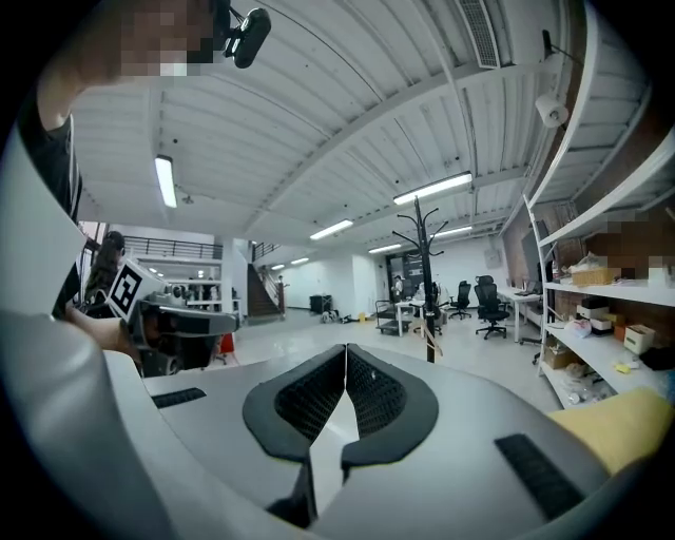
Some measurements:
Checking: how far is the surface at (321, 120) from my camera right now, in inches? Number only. 51.6
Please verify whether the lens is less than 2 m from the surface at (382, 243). No.
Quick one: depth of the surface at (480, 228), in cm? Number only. 396.3
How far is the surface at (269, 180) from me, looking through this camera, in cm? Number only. 219.1
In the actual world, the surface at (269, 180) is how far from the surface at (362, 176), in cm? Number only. 148.8
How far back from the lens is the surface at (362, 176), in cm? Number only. 233.3
